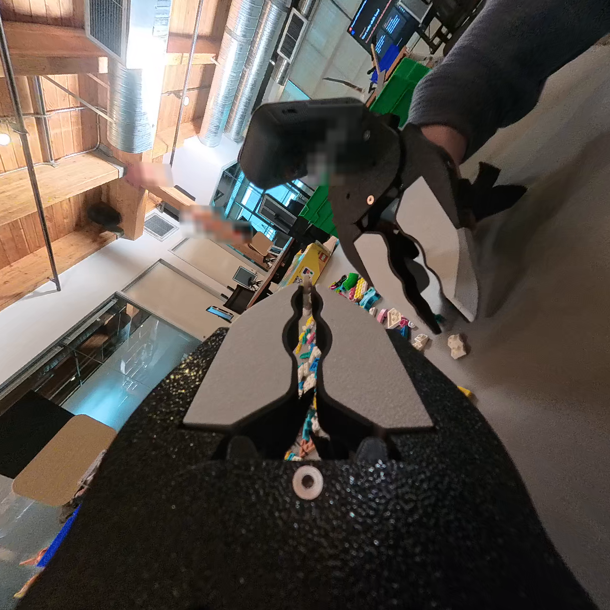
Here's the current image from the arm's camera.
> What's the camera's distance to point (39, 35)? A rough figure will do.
Roughly 203 centimeters
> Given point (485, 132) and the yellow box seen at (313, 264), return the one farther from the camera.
The yellow box seen at (313, 264)
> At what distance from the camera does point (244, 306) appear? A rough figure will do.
Roughly 389 centimeters
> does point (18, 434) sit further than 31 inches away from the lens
Yes
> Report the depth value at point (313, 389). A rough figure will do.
Roughly 30 centimeters
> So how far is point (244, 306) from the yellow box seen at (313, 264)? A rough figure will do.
Roughly 337 centimeters
